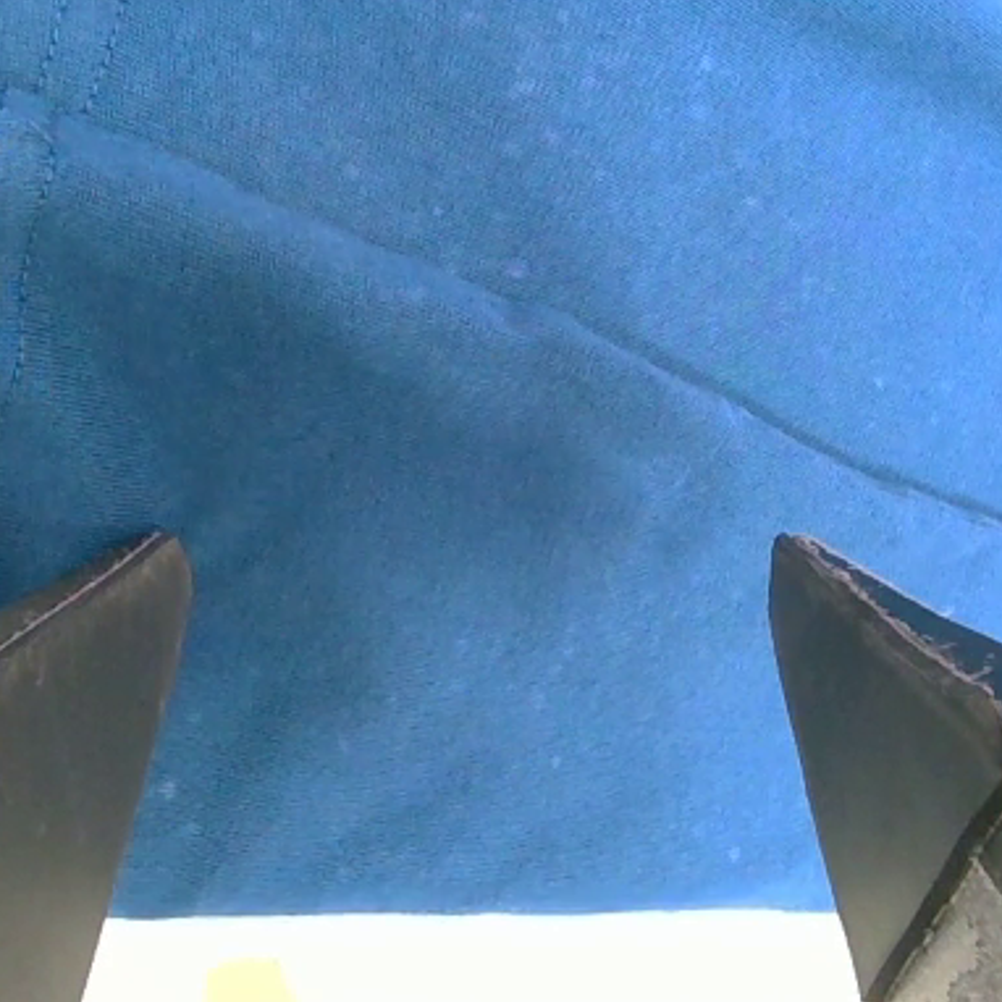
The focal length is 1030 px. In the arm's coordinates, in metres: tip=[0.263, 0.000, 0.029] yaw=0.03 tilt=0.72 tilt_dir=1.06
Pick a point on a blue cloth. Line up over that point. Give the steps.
Blue cloth: at (478, 190)
Going straight down, the gripper lands at: (445, 531)
Error right in the image ≈ 0.007 m
Error up in the image ≈ 0.051 m
Image right, in the arm's axes = (cos(yaw), sin(yaw)) = (cos(0.03), sin(0.03)) = (1.000, 0.030)
Image up, in the arm's axes = (-sin(yaw), cos(yaw)) = (-0.030, 1.000)
Move = error right * image right + error up * image up = 0.007 * (1.000, 0.030) + 0.051 * (-0.030, 1.000) = (0.005, 0.051) m
New position = tip + move = (0.263, 0.000) + (0.005, 0.051) = (0.268, 0.051) m
Length of the move = sqrt(0.005^2 + 0.051^2) = 0.051 m
Lined up already (within 0.02 m)? 0.051 >= 0.02, so no
